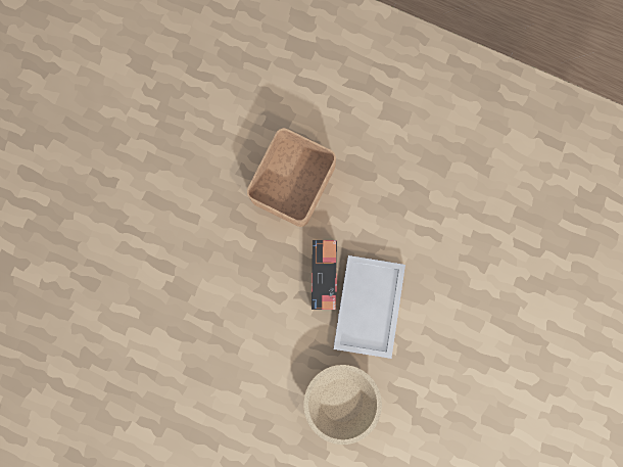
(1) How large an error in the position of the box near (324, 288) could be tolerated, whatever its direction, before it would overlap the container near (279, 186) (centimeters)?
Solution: 2.1 cm
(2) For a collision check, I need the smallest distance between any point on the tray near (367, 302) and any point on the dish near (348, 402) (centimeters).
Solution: 1.9 cm
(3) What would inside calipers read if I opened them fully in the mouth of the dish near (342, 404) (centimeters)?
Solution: 7.1 cm
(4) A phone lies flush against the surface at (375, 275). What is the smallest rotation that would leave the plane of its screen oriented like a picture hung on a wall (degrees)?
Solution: 90°
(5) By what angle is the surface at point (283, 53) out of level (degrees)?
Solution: 0°
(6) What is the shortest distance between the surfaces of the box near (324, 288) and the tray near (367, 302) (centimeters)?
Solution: 0.4 cm
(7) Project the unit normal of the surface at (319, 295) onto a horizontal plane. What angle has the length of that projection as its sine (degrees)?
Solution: 0°
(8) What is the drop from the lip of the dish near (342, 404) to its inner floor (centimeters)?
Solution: 2.8 cm
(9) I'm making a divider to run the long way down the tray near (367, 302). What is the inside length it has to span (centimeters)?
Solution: 9.1 cm
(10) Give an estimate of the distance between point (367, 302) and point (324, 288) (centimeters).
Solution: 5.4 cm
